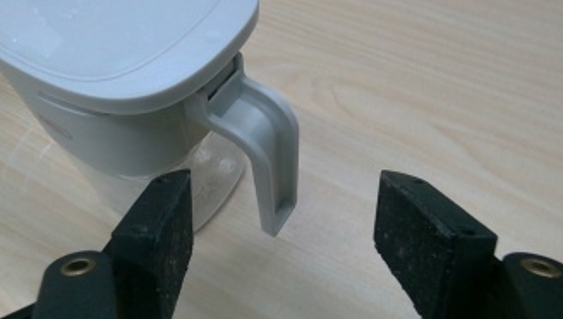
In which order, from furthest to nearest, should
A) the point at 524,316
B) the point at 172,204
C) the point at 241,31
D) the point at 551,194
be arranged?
the point at 551,194 → the point at 241,31 → the point at 172,204 → the point at 524,316

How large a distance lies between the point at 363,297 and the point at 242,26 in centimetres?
13.7

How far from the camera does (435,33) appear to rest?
11.35 inches

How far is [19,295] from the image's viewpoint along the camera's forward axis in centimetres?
17.1

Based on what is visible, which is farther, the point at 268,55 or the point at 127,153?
the point at 268,55

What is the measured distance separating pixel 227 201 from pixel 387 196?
12.5 cm

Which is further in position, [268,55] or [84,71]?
[268,55]

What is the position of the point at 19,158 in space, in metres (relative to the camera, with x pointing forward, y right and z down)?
(0.212, -0.157, -0.001)

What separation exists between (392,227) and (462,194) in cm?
14.5

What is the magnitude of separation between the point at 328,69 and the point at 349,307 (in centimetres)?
15.8

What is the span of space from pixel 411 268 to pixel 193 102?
0.244 ft

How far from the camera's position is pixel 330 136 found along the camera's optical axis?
0.23 metres

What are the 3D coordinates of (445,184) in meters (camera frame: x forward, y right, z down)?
(0.219, 0.092, 0.014)

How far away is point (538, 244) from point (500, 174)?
0.04m

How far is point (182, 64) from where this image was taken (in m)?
0.10

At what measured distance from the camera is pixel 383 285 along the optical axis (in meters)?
0.18

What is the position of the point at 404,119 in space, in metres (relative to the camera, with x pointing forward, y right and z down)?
(0.243, 0.077, -0.025)

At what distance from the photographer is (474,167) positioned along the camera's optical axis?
0.23 meters

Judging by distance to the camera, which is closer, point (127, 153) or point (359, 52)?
point (127, 153)

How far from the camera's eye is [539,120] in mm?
247

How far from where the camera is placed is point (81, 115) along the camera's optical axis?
4.05 inches

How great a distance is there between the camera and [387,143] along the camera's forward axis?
0.761 feet

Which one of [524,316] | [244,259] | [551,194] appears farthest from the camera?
[551,194]
